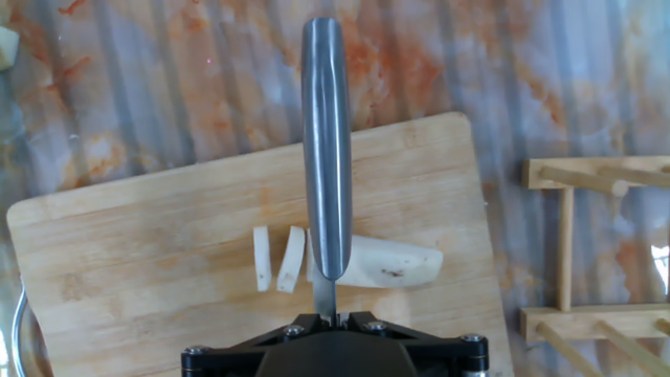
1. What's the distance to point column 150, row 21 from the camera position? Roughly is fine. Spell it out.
Thirty-four centimetres
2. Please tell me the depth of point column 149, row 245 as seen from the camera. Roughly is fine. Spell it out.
Thirty-four centimetres
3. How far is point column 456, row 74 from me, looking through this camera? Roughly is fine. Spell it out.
Thirty-five centimetres
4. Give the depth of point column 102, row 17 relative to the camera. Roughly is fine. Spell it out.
Thirty-four centimetres
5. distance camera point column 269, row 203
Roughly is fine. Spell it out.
Thirty-four centimetres
